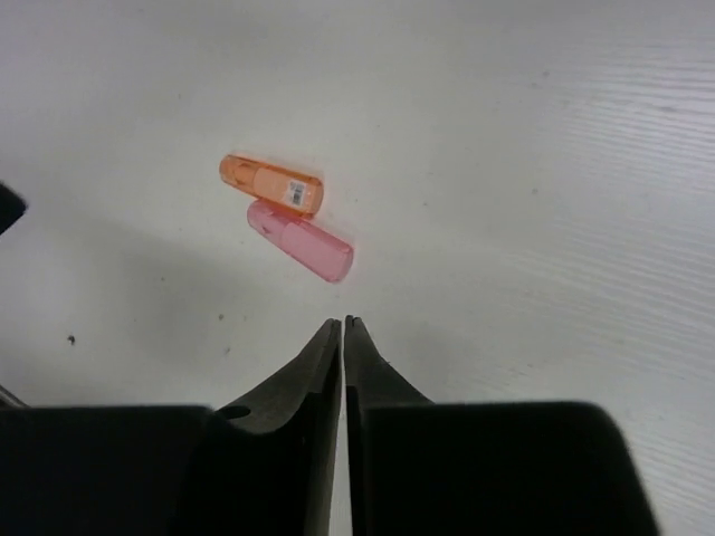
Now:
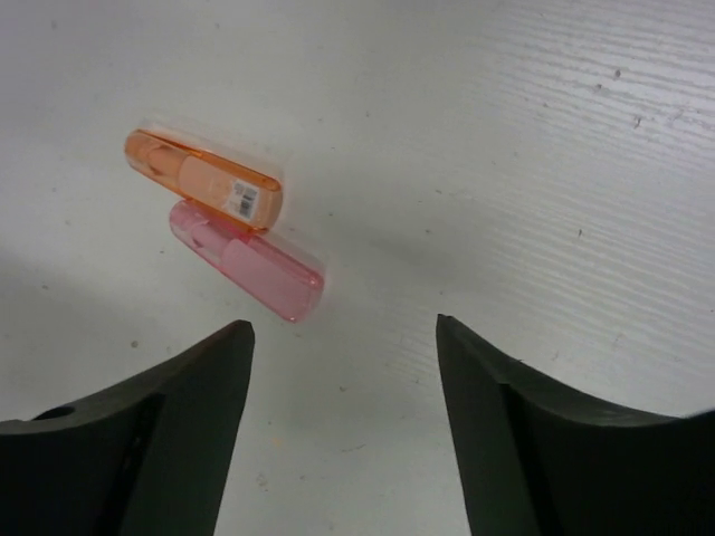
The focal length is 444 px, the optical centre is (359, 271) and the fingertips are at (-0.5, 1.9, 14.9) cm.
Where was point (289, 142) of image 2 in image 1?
[328, 151]
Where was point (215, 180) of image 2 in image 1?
[276, 181]
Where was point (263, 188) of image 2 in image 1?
[308, 183]
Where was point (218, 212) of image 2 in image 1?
[279, 204]
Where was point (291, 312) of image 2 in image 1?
[330, 274]
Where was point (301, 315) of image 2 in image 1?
[337, 276]
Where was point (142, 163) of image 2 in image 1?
[230, 178]
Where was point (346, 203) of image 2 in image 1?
[368, 191]
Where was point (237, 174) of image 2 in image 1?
[291, 176]
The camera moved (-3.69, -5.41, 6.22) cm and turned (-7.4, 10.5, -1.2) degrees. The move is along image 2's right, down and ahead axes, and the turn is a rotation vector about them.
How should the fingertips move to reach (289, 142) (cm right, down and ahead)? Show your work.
In image 1: (328, 151)
Lens distortion: small
With the camera's turn undone = (328, 151) rotated by (7.4, -10.5, 1.2) degrees = (244, 80)
Shift in y = 80 - 142 = -62 px
Pixels from centre = 80 - 271 = -191 px
Depth = (focal length × move down - pixels from centre × move ahead) / shift = (444 × (-5.41) - (-191) × 6.22) / (-62) = (-2402.04 - (-1188.02)) / (-62) = -1214.02 / (-62) = 19.6 cm
Right of the camera = (x - centre x) × depth / focal length = (289 - 359) × 19.6 / 444 = -3.1 cm
Down from the camera = (y - centre y) × depth / focal length = (142 - 271) × 19.6 / 444 = -5.7 cm
From the fingertips = (right, down, depth) - fingertips = (-3.1, -5.7, 19.6) - (-0.5, 1.9, 14.9) = (-2.6, -7.6, 4.7) cm
Would closing now pinch that exact spot? no
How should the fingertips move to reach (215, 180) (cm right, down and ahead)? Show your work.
In image 1: (276, 181)
Lens distortion: small
With the camera's turn undone = (276, 181) rotated by (7.4, -10.5, 1.2) degrees = (186, 110)
Shift in y = 110 - 180 = -70 px
Pixels from centre = 110 - 271 = -161 px
Depth = (focal length × move down - pixels from centre × move ahead) / shift = (444 × (-5.41) - (-161) × 6.22) / (-70) = (-2402.04 - (-1001.42)) / (-70) = -1400.62 / (-70) = 20.0 cm
Right of the camera = (x - centre x) × depth / focal length = (215 - 359) × 20.0 / 444 = -6.5 cm
Down from the camera = (y - centre y) × depth / focal length = (180 - 271) × 20.0 / 444 = -4.1 cm
From the fingertips = (right, down, depth) - fingertips = (-6.5, -4.1, 20.0) - (-0.5, 1.9, 14.9) = (-6.0, -6.0, 5.1) cm
Would closing now pinch that exact spot? no
